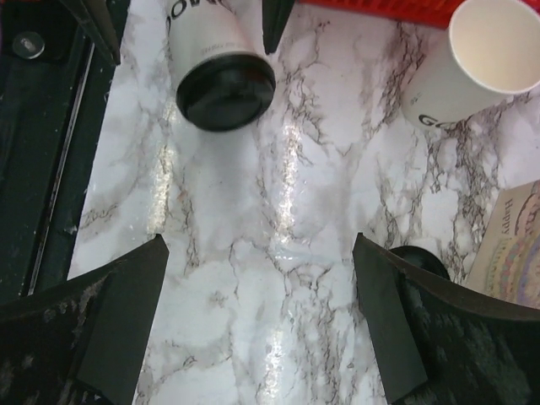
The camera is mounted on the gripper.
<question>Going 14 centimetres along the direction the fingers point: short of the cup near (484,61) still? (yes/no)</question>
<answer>Yes.</answer>
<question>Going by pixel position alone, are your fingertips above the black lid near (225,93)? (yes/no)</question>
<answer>No.</answer>
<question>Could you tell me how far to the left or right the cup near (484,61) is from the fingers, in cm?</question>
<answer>21.0 centimetres right.</answer>
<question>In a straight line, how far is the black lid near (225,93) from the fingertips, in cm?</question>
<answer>14.2 centimetres.</answer>
